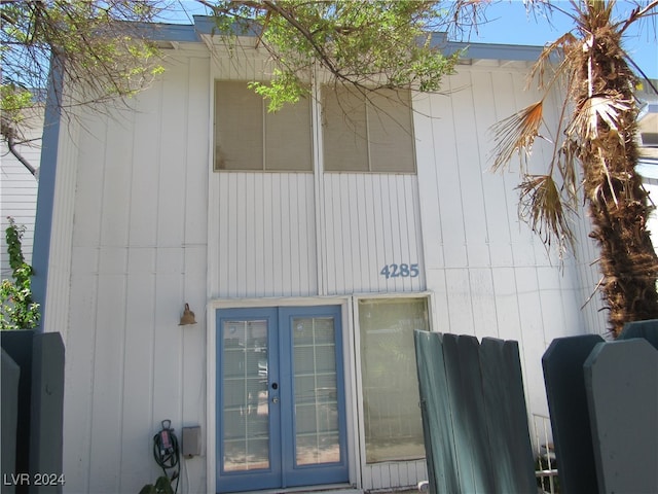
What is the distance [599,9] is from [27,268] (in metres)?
6.11

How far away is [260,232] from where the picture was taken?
21.5 feet

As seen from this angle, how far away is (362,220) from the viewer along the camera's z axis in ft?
22.3

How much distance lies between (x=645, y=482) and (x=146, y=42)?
5874mm

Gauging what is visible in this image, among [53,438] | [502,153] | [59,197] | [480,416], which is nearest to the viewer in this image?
[53,438]

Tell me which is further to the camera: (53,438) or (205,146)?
(205,146)

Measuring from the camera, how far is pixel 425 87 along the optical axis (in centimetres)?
556

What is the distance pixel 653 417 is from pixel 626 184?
2161 millimetres

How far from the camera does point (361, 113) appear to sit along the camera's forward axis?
724 cm

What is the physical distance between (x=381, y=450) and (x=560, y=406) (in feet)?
17.7

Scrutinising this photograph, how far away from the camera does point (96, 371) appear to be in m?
5.89

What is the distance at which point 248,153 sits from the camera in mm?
6828

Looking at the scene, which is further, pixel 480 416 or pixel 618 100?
pixel 618 100

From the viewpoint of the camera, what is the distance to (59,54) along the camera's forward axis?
14.8 feet

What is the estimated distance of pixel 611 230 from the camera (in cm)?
298

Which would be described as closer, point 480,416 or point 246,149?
point 480,416

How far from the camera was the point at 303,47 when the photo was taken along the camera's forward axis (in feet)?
16.7

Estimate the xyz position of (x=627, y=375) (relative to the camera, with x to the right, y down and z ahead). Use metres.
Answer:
(0.80, 0.34, 1.26)

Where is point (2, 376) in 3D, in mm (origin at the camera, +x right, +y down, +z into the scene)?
(-837, 331, 1198)

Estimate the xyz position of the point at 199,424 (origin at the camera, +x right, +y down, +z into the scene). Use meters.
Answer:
(-1.64, 2.25, 5.93)

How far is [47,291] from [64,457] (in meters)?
1.99

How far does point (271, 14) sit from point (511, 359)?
13.8ft

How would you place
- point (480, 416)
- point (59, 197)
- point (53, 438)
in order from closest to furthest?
point (53, 438), point (480, 416), point (59, 197)
